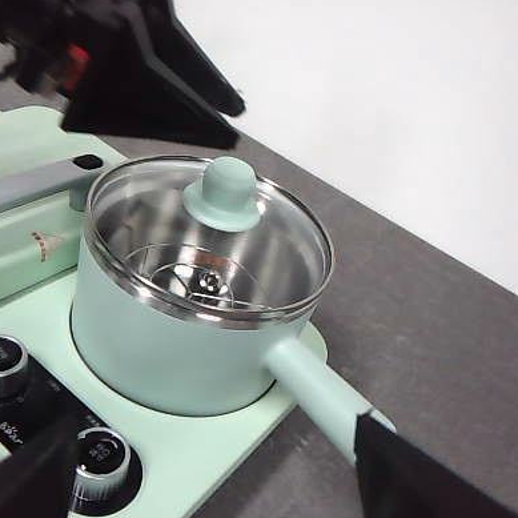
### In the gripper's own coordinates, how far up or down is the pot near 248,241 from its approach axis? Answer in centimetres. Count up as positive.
-3.5

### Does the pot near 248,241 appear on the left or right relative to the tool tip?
right

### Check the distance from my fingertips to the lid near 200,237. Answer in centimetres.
25.0

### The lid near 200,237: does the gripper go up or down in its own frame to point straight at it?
down

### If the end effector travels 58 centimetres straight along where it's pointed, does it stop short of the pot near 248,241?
No

